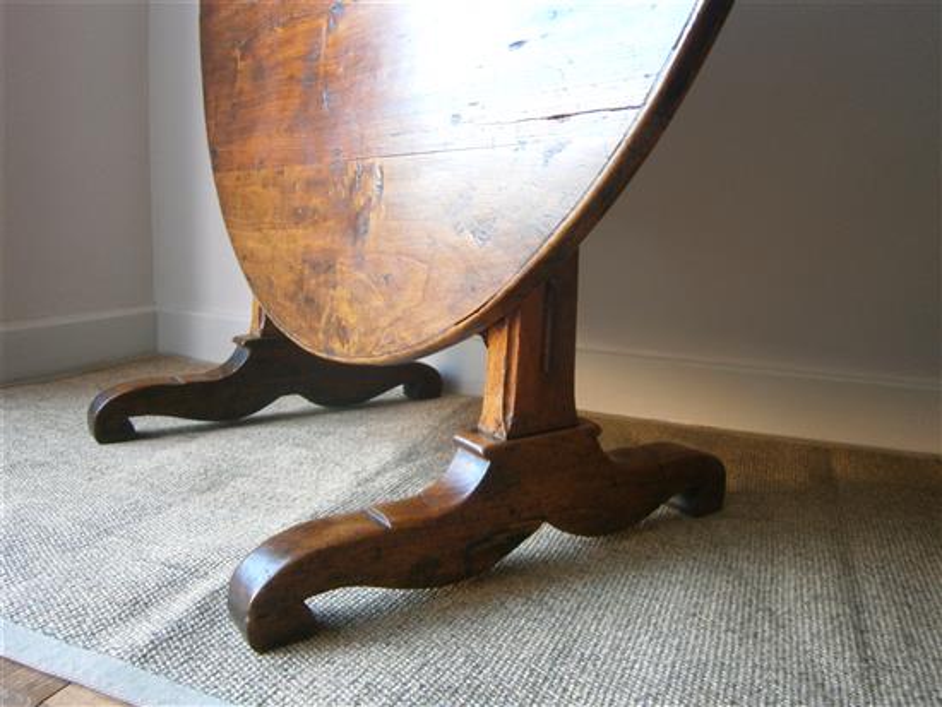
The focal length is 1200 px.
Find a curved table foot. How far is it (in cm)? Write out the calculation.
Position in the image: (466, 521)
Opposite edges: (230, 596), (716, 459)
Size in the image = √((716 - 230)² + (596 - 459)²) = 505 px
Real size ≈ 52.0 cm
Depth = focal length · real size / size in the image = 1200 · 52.0 / 505 = 123.6 cm
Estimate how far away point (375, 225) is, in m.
1.28
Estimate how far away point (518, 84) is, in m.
1.17
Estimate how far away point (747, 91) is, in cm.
168.3
